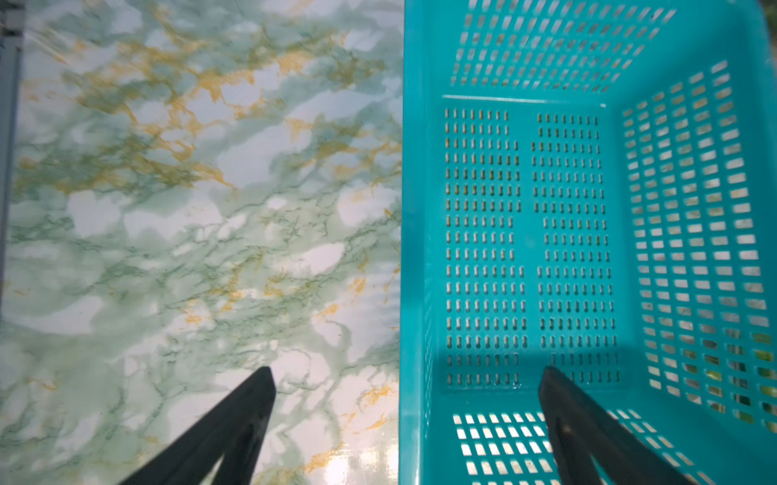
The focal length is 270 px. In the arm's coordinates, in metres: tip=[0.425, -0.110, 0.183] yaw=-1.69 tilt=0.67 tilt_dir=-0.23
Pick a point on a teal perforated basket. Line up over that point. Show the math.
Teal perforated basket: at (589, 194)
Spot straight below the gripper: (385, 323)
Gap right in the image ~ 0.209 m
Gap up in the image ~ 0.119 m
Image right, in the arm's axes = (cos(yaw), sin(yaw)) = (cos(-1.69), sin(-1.69)) = (-0.119, -0.993)
Image up, in the arm's axes = (-sin(yaw), cos(yaw)) = (0.993, -0.119)
Move = gap right * image right + gap up * image up = 0.209 * (-0.119, -0.993) + 0.119 * (0.993, -0.119) = (0.093, -0.222) m
Target = tip + move = (0.425, -0.110) + (0.093, -0.222) = (0.518, -0.332) m
Length of the move = sqrt(0.093**2 + (-0.222)**2) = 0.241 m
Lined up to begin with (within 0.02 m)? 0.241 >= 0.02, so no
